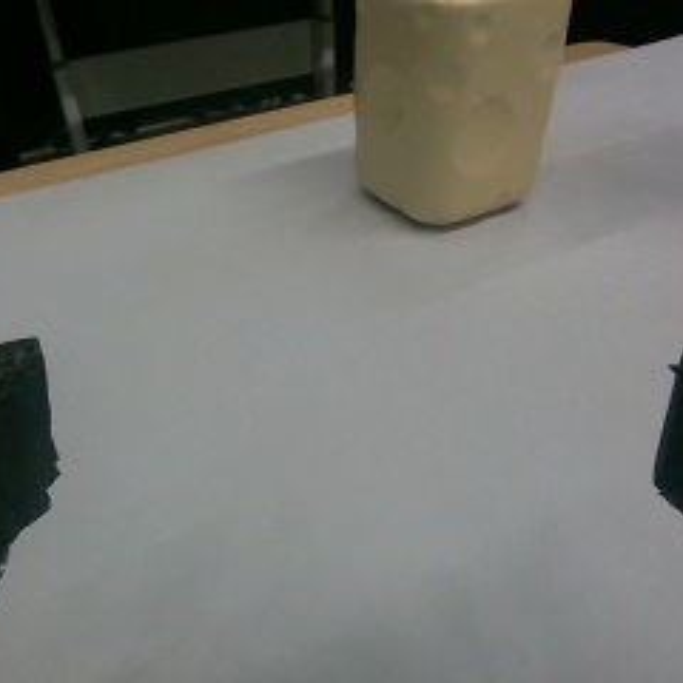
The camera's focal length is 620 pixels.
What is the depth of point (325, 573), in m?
0.18
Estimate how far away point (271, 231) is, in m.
0.34
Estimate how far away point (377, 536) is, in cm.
18.9
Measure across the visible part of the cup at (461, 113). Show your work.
Real span ~ 9.7 cm
Endpoints: (357, 113), (547, 113)
Span in pixels = 547 - 357 = 190 px
